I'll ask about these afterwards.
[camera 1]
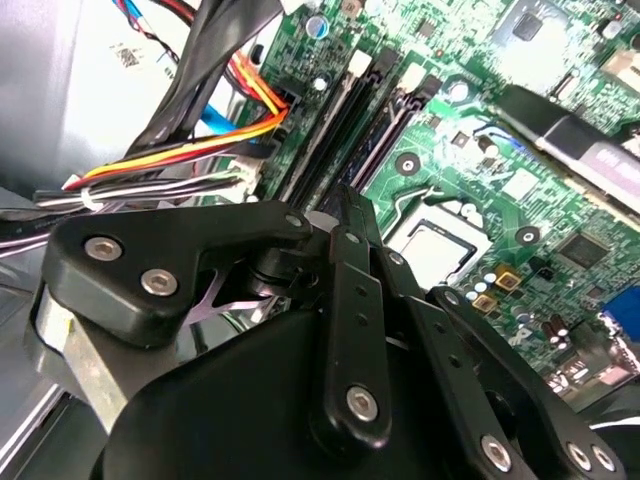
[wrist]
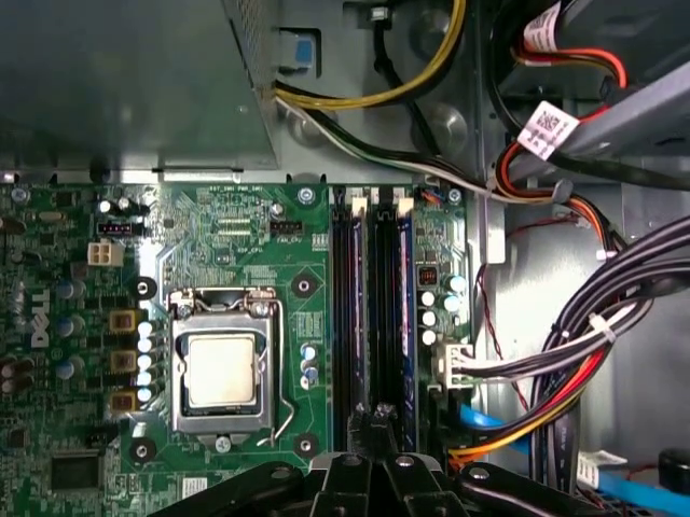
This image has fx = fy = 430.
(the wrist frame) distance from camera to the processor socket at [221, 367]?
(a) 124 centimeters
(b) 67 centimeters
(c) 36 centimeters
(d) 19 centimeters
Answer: (d) 19 centimeters
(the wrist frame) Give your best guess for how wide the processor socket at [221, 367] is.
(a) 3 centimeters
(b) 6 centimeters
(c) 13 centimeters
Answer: (a) 3 centimeters
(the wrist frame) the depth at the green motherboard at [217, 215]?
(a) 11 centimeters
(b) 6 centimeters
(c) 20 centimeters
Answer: (c) 20 centimeters
